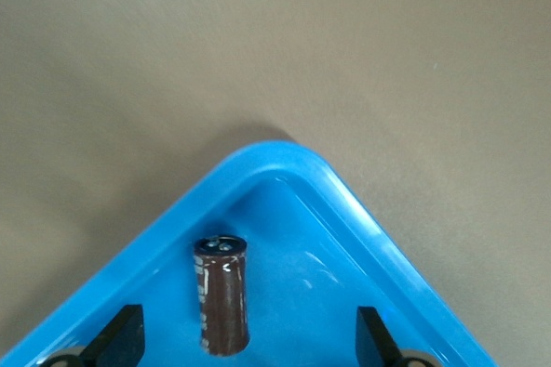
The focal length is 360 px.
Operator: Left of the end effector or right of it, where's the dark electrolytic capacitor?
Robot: Left.
